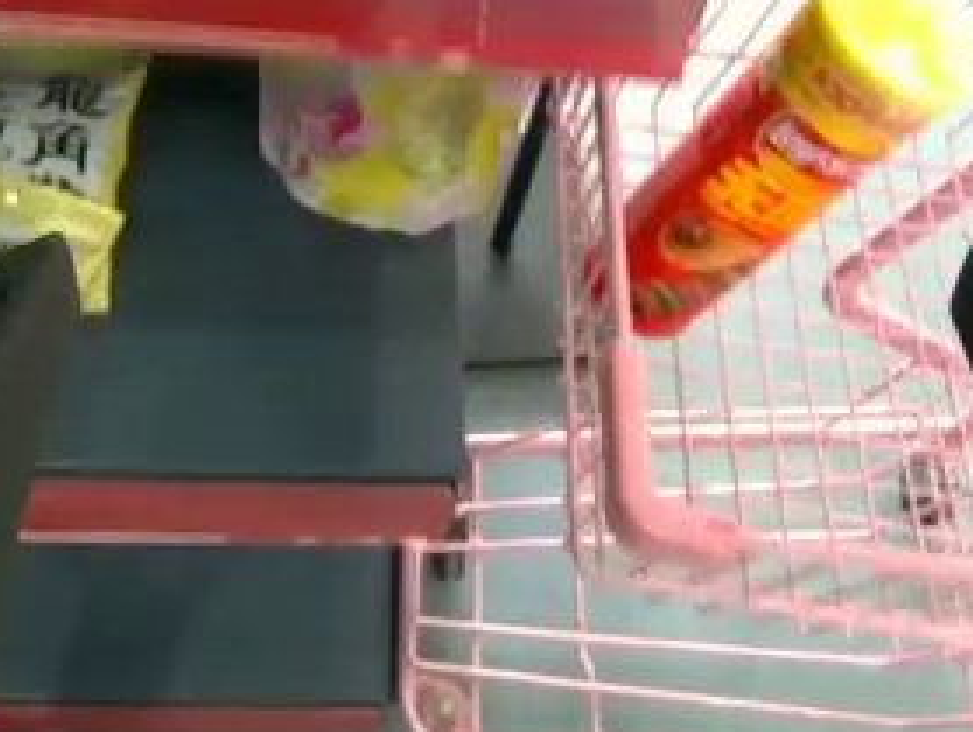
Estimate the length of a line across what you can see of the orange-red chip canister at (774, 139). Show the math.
True size ≈ 6.1 cm
Endpoints: (732, 88), (828, 204)
Size in the image = sqrt((828 - 732)^2 + (204 - 88)^2) = 151 px
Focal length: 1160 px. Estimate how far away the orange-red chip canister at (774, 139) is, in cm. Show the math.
Depth = focal length * true size / size in the image = 1160 * 6.1 / 151 = 46.9 cm
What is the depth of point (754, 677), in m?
1.091
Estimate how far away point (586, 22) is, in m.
0.276
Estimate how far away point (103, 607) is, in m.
0.961
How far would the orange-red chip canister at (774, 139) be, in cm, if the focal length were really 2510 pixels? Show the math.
Depth = focal length * true size / size in the image = 2510 * 6.1 / 151 = 101.4 cm
